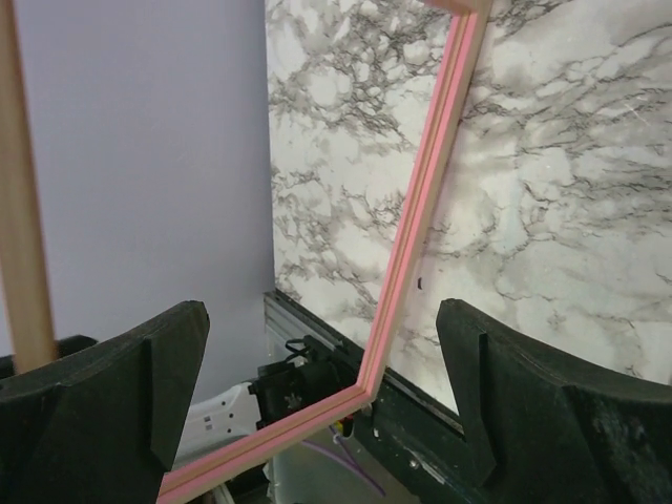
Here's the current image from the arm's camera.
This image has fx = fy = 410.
| nearer item, the point at (259, 151) vs the point at (603, 363) | The point at (603, 363) |
| the point at (80, 229) depth from viewpoint | 26 inches |
| camera depth of the point at (310, 368) | 24 inches |
